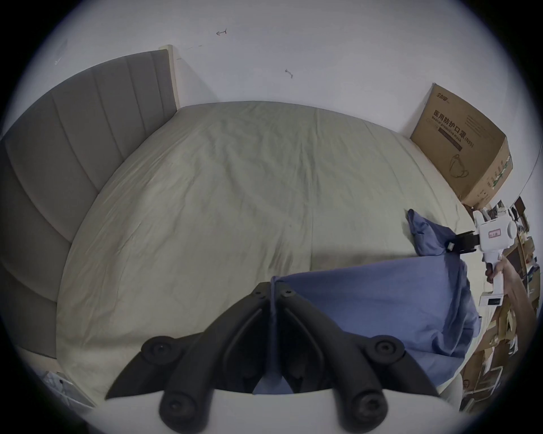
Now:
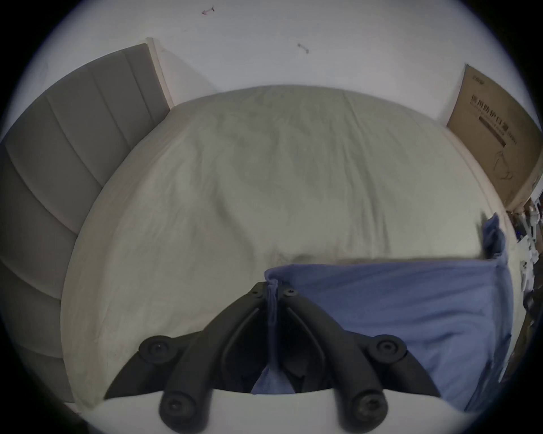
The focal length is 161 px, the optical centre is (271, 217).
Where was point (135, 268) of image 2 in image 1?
[171, 198]
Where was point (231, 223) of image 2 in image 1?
[236, 175]
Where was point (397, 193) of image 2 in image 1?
[333, 169]
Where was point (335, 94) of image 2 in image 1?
[308, 111]
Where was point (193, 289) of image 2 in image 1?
[214, 203]
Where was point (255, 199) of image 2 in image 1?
[249, 166]
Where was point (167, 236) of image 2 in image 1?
[196, 181]
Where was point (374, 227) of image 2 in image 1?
[313, 182]
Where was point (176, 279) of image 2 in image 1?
[203, 199]
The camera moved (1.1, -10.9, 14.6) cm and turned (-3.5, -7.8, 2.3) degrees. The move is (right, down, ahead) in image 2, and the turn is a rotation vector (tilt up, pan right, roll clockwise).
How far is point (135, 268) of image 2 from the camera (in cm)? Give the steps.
Same point in image 1: (171, 198)
Lens distortion: too large to triangulate
Depth: about 14.6 cm
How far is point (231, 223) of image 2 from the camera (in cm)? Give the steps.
Same point in image 1: (236, 175)
Lens distortion: small
With the camera's turn undone = (236, 175) rotated by (3.5, 7.8, -2.3) degrees = (256, 166)
Parallax in y = 166 - 223 = -57 px
Pixels from centre = 166 - 217 = -51 px
Depth = (focal length * move down - pixels from centre * move ahead) / parallax = (161 * (-10.9) - (-51) * 14.6) / (-57) = (-1754.9 - (-744.6)) / (-57) = -1010.3 / (-57) = 17.7 cm
